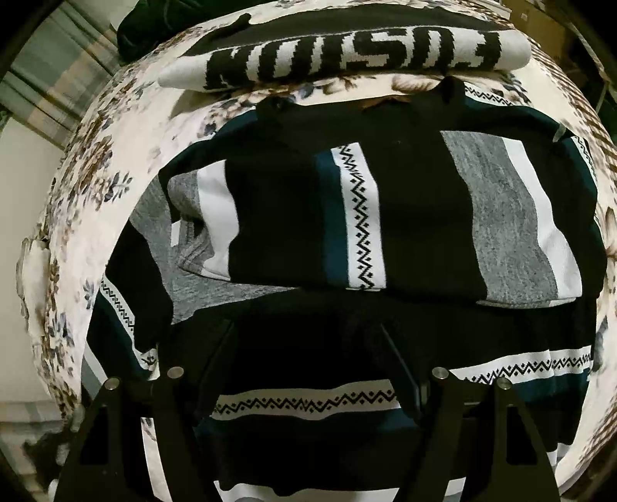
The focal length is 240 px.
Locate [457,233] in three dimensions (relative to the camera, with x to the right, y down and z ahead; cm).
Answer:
(11.0, -2.0, 15.2)

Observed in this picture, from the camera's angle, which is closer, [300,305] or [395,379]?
[395,379]

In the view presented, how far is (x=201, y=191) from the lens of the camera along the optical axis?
204 millimetres

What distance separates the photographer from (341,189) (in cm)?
17.5

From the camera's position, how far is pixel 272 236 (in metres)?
0.191

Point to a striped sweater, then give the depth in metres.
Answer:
(385, 216), 0.167 metres

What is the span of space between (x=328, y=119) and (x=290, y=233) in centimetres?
12.7

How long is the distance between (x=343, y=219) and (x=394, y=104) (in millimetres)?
148

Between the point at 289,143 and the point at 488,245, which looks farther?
the point at 289,143

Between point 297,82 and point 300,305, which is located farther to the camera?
point 297,82

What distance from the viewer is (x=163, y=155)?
0.282 m

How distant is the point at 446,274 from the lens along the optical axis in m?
0.151

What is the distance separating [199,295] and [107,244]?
0.727ft

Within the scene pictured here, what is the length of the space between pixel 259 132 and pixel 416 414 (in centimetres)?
25.7

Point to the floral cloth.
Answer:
[89, 185]

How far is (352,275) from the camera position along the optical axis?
0.556 feet

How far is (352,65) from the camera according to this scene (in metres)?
0.220

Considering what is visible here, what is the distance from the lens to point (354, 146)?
0.607 feet

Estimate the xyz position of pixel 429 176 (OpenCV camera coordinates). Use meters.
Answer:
(0.095, -0.065, 0.164)
